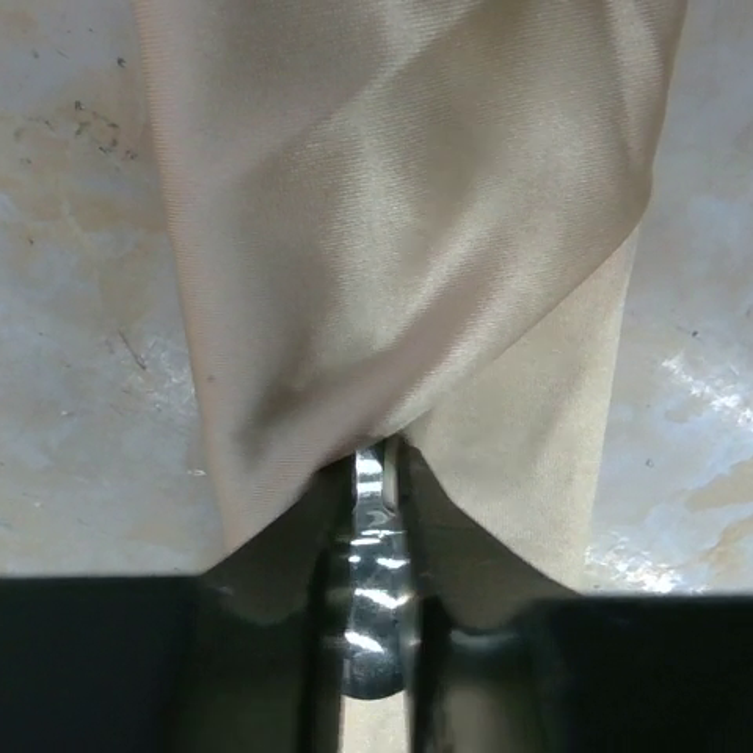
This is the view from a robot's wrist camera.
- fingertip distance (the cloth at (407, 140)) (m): 0.07
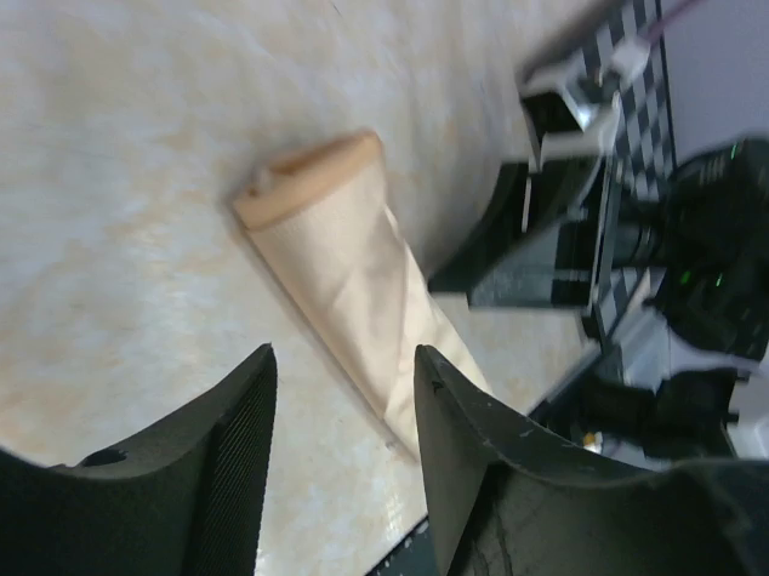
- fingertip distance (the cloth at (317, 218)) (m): 0.12
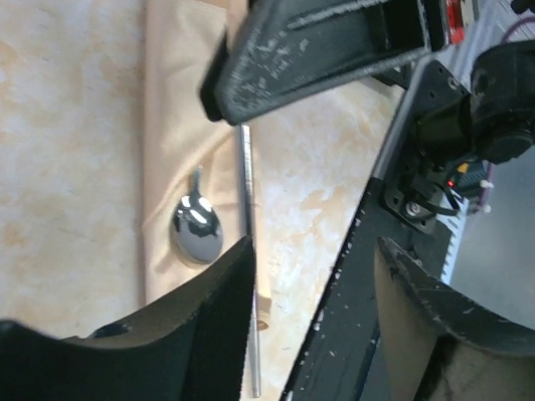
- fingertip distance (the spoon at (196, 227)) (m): 0.16
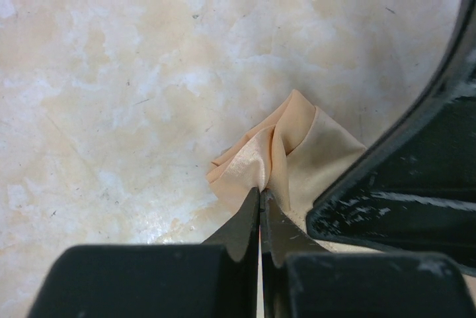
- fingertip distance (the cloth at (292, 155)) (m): 0.03
